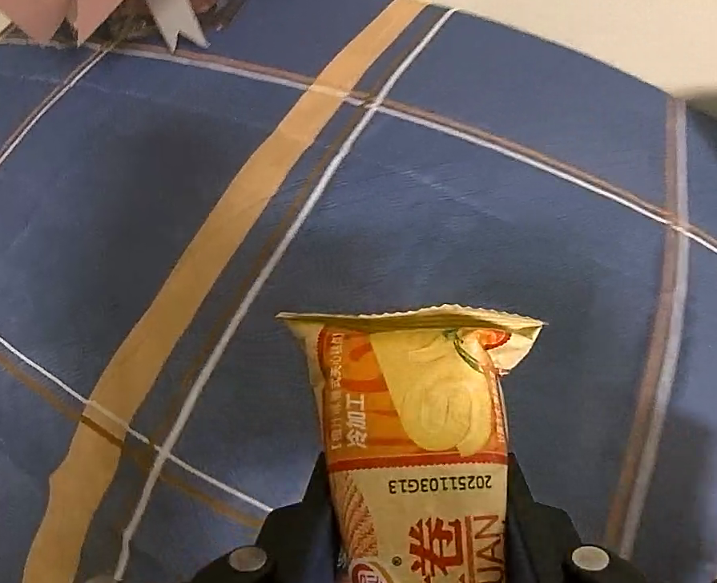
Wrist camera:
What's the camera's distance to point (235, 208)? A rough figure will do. Close to 250 millimeters.
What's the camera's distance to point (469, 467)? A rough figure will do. Close to 91 millimeters.
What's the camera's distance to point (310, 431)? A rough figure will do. Close to 198 millimeters.
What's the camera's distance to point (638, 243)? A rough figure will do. Close to 246 millimeters.
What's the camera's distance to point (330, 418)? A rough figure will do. Close to 102 millimeters.
